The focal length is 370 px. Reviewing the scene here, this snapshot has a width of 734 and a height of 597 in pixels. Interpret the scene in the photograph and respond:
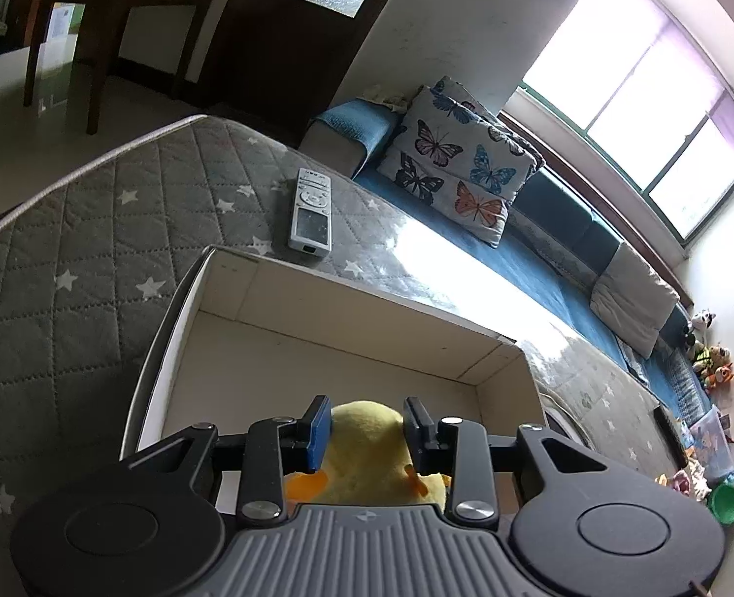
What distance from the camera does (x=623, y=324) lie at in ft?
5.547

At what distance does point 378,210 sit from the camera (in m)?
0.501

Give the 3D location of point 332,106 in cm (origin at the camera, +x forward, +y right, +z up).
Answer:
(175.2, -18.3, 101.8)

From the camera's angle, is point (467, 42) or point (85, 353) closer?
point (85, 353)

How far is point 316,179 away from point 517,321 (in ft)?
1.095

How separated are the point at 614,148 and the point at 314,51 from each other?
214.8cm

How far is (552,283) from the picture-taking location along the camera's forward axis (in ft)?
5.320

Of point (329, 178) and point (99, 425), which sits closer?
point (99, 425)

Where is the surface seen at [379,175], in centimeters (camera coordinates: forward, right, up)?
(138.8, 4.7, 48.5)

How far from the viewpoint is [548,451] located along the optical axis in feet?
0.266

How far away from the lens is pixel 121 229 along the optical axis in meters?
0.273

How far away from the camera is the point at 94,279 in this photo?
0.754 ft

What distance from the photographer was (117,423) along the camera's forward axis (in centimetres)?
17.8

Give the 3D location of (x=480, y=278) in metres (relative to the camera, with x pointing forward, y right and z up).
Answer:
(0.516, 0.164, 0.030)

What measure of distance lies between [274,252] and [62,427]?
9.75 inches

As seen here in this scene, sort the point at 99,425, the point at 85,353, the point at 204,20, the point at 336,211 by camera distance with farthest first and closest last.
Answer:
the point at 204,20
the point at 336,211
the point at 85,353
the point at 99,425

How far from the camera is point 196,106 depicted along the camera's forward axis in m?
1.856

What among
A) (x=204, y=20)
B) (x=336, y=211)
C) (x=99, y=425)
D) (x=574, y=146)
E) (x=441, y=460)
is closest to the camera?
(x=441, y=460)

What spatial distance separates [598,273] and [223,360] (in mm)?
2090

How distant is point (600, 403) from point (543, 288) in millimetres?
1153

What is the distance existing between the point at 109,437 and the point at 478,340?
283 millimetres

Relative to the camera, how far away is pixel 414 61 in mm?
1538

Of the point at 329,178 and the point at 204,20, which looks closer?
the point at 329,178
